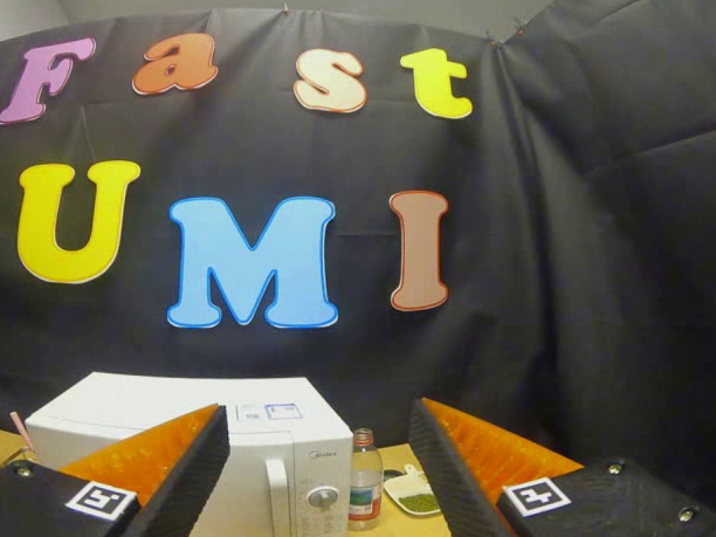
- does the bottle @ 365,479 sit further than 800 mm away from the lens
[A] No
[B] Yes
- A
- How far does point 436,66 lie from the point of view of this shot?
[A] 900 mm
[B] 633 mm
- A
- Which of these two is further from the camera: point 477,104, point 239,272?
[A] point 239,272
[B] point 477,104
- B
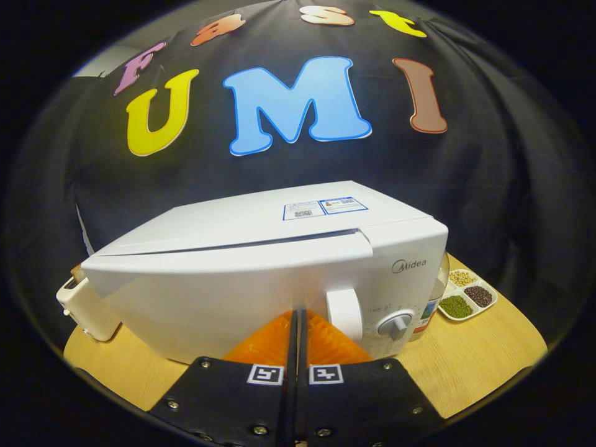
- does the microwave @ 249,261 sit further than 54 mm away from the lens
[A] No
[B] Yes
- B
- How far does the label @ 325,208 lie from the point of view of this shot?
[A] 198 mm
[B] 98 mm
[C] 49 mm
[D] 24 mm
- A
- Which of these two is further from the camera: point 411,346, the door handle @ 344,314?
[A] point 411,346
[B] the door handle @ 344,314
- A
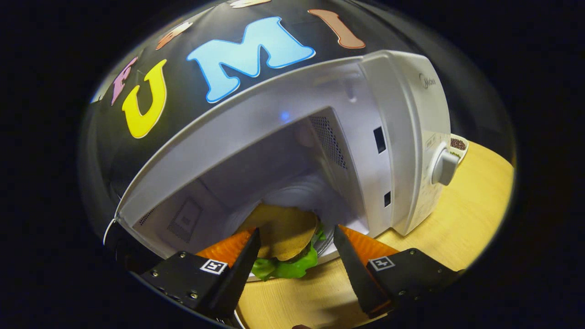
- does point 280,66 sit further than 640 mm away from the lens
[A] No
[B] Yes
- A
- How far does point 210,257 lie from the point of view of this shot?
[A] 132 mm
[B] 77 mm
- B
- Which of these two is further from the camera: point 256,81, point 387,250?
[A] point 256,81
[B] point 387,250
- A
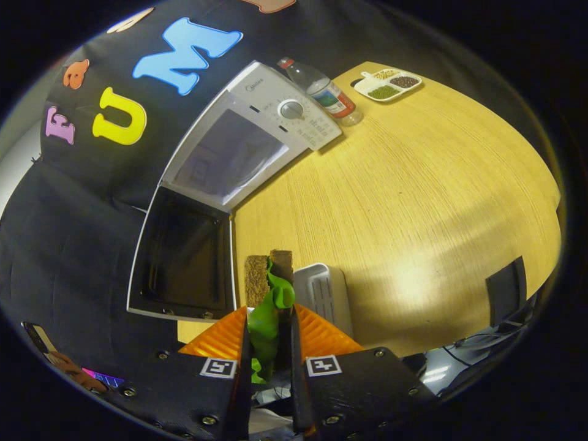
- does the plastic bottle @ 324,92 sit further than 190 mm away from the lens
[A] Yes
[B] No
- A
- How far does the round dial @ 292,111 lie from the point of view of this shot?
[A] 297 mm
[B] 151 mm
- A
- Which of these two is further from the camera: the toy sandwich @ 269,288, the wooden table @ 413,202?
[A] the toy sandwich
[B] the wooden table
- B
